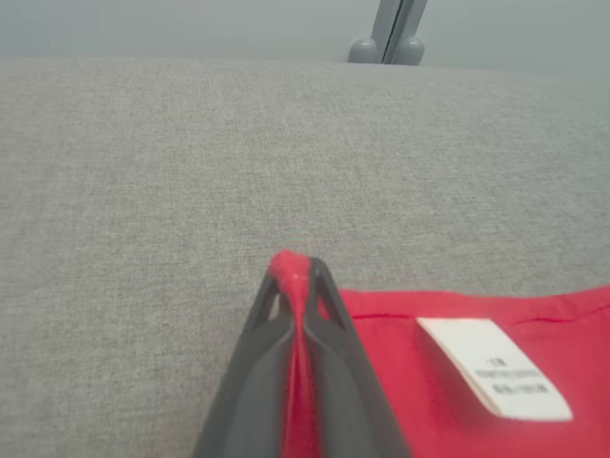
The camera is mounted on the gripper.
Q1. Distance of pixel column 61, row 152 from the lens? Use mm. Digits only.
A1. 161

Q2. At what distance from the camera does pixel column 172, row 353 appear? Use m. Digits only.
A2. 0.114

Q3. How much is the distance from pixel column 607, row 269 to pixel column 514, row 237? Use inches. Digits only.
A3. 1.5

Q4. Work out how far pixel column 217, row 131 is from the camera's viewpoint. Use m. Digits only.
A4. 0.182

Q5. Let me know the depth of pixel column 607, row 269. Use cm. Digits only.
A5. 15.5

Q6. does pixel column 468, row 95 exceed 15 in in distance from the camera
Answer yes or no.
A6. no

